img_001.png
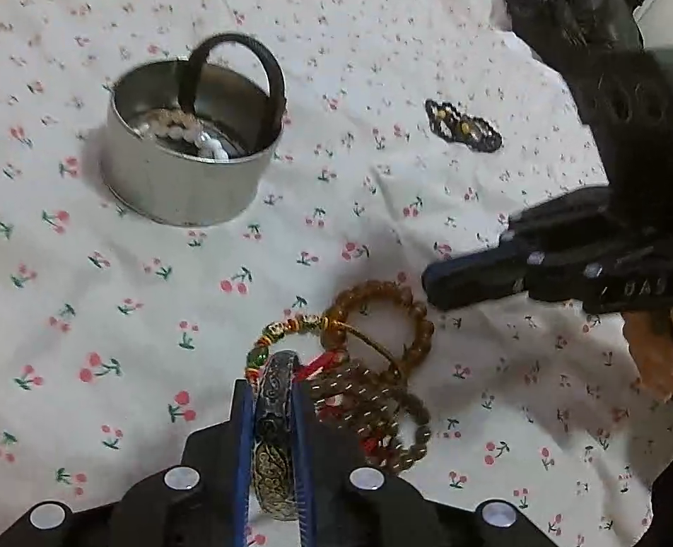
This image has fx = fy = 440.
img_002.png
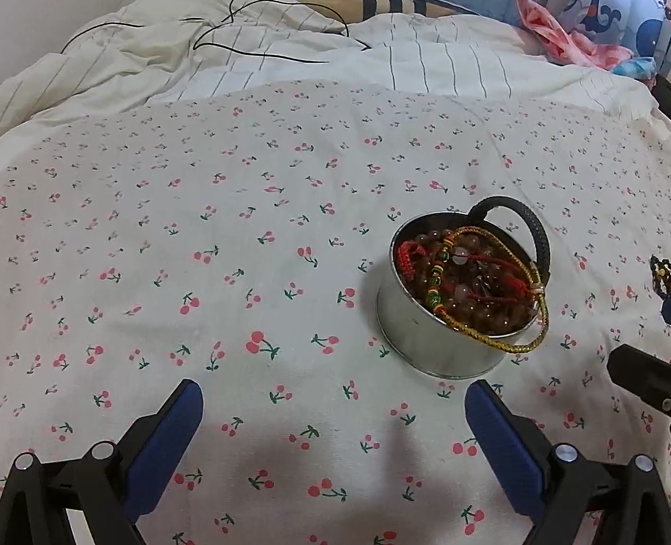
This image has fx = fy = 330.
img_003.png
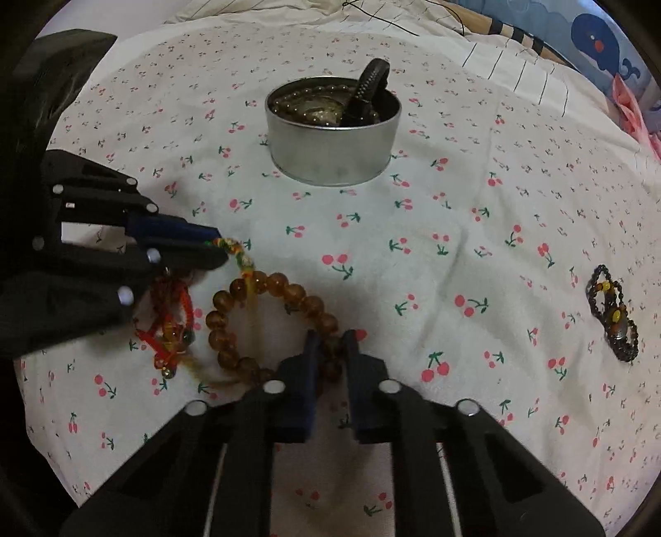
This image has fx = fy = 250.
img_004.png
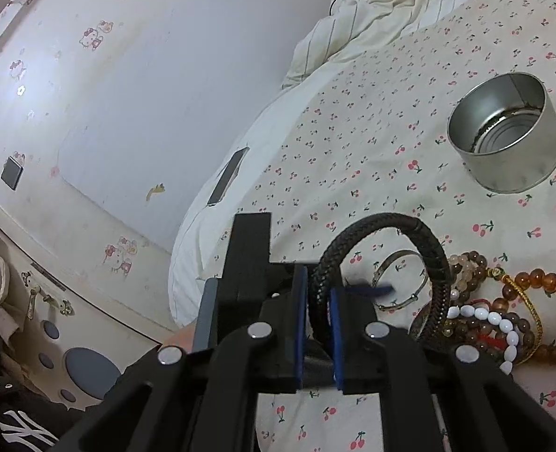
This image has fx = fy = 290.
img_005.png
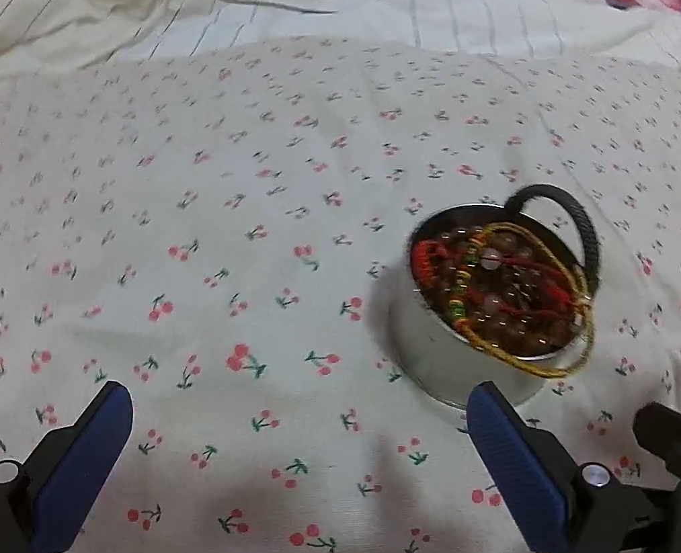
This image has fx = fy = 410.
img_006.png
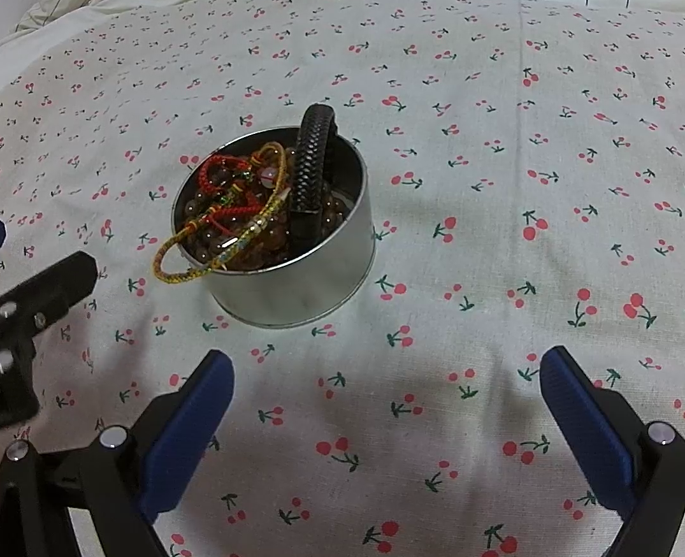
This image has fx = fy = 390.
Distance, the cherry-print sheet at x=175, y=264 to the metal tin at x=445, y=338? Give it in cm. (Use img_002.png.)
18.5
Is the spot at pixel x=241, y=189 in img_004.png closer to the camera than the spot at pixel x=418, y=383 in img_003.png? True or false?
False
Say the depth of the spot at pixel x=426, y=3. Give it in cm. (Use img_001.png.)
61.0
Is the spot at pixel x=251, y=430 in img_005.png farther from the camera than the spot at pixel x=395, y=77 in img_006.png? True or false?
False
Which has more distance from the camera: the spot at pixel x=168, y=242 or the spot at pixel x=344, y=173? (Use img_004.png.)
spot at pixel x=168, y=242
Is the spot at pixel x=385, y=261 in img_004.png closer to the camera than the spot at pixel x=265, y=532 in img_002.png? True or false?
False
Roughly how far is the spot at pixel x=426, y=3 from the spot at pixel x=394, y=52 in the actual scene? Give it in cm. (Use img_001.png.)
26.3
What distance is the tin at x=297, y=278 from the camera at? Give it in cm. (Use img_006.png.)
16.3
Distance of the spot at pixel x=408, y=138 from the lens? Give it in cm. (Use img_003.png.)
18.4
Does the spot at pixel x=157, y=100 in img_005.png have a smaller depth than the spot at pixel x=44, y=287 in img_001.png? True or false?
False
